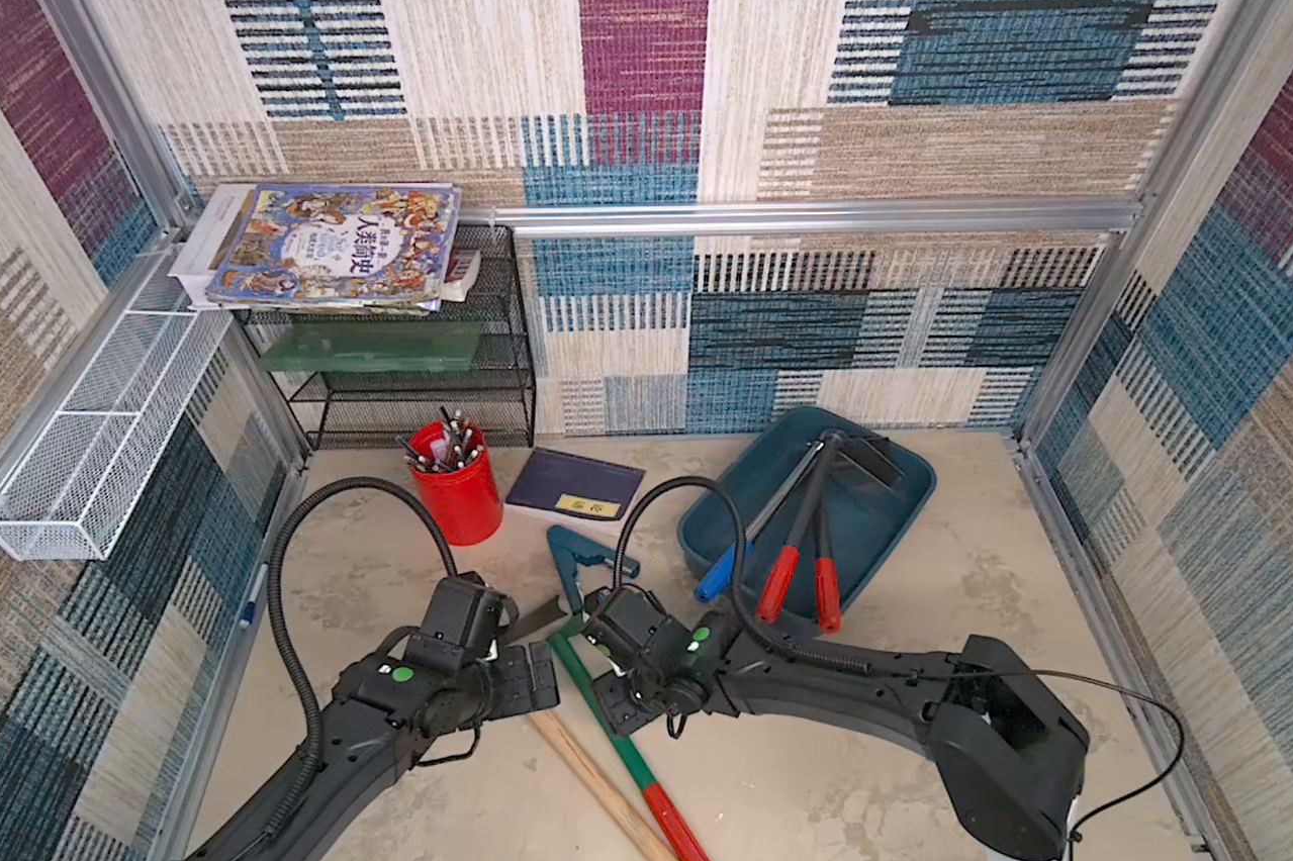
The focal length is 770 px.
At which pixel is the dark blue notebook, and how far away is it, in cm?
(559, 490), 115.8 cm
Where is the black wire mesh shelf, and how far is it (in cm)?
(501, 367), 97.7 cm
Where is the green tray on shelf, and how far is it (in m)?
(463, 341), 1.037 m
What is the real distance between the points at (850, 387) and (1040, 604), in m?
0.423
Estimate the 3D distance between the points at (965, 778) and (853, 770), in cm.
43.4
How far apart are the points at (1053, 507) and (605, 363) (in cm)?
73.6
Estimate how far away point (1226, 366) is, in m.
0.858
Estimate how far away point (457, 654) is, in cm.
62.9
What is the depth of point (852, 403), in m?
1.240
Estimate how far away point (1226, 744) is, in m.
0.879
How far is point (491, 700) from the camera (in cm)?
71.4
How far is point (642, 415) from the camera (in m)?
1.247
